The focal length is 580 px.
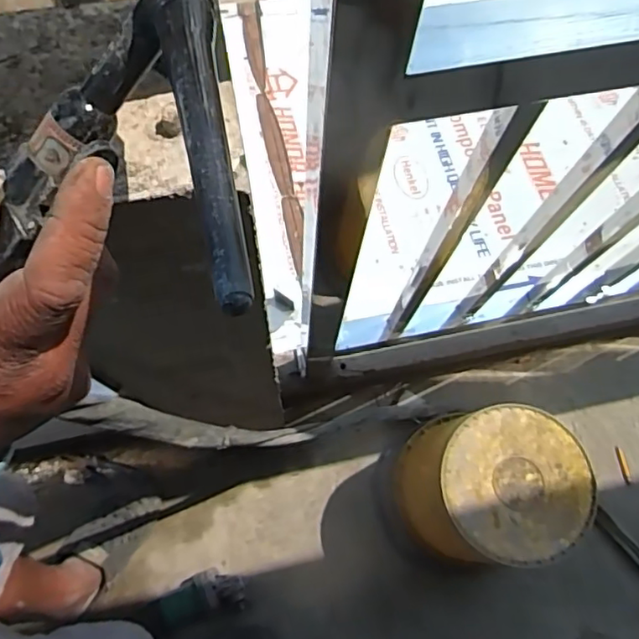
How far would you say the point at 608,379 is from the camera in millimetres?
1259

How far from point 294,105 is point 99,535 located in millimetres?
1159

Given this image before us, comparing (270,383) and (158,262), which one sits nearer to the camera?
(158,262)

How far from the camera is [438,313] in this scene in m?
1.01

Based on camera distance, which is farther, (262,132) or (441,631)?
(262,132)

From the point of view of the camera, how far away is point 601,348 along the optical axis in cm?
127.4

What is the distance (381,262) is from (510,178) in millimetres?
413

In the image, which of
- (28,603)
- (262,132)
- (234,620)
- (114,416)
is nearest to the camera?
(114,416)

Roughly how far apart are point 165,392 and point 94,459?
65.6 cm

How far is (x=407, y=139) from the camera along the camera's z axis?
1.53m

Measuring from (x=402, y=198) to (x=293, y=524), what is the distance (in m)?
0.80

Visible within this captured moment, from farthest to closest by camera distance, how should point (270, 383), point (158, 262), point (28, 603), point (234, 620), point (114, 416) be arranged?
point (234, 620) → point (28, 603) → point (270, 383) → point (114, 416) → point (158, 262)

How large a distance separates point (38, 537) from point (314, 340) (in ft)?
2.14

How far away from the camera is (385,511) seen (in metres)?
1.15

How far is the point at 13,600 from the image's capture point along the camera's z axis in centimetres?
79.4

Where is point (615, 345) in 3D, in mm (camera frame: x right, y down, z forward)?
(653, 58, 1275)

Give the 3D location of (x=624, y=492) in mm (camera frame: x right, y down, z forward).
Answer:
(617, 350, 1171)

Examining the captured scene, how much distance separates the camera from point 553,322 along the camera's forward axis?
3.923 ft

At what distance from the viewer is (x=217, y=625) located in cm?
101.6

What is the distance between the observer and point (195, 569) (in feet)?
3.59

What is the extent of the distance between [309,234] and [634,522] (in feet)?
2.99

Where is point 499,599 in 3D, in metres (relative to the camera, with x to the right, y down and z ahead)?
(0.331, 0.515, 1.065)

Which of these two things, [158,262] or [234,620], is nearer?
[158,262]
